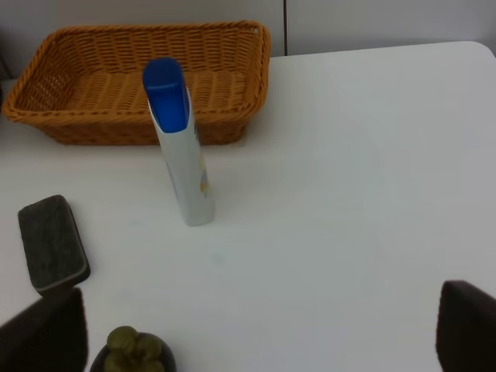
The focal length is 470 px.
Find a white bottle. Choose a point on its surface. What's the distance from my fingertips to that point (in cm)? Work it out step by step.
Where the fingertips would meet: at (259, 304), depth ≈ 12.0 cm
White bottle: at (179, 143), depth ≈ 38.2 cm
Forward = object depth - fingertip depth = 38.2 - 12.0 = 26.2 cm
Right of the fingertips ≈ -5.9 cm
Down from the fingertips ≈ -6.5 cm
Straight-line distance = sqrt(forward^2 + right^2 + down^2) = sqrt(26.2^2 + (-5.9)^2 + (-6.5)^2) = 27.6 cm
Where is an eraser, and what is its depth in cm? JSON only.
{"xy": [53, 244], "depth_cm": 44.2}
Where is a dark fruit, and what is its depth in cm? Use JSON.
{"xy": [132, 349], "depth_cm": 32.3}
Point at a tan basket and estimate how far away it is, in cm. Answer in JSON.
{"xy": [140, 31], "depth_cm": 62.0}
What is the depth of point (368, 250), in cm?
43.6
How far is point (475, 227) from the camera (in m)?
0.446
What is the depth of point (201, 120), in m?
0.490
